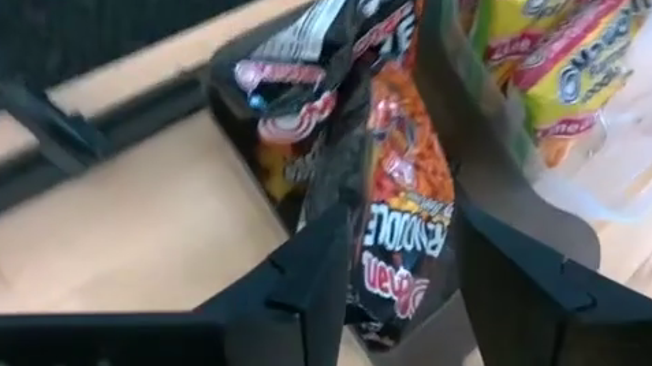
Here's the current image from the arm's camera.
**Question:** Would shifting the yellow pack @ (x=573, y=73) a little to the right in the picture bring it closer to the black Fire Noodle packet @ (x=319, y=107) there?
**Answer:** no

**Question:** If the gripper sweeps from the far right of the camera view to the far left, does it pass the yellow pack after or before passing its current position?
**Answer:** before

